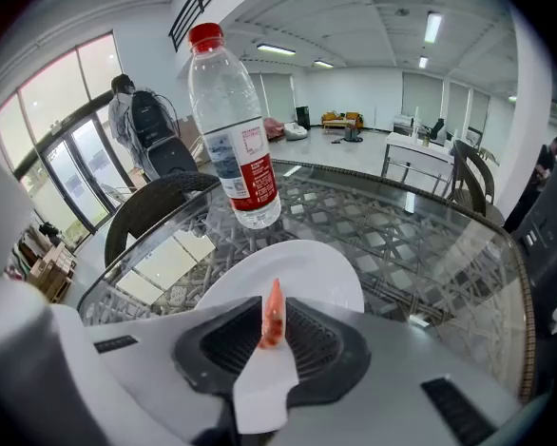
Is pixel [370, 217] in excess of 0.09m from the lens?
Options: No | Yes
Yes
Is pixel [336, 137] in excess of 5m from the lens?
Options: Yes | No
No
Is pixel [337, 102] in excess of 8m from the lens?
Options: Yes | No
No
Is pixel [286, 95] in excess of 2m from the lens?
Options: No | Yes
Yes
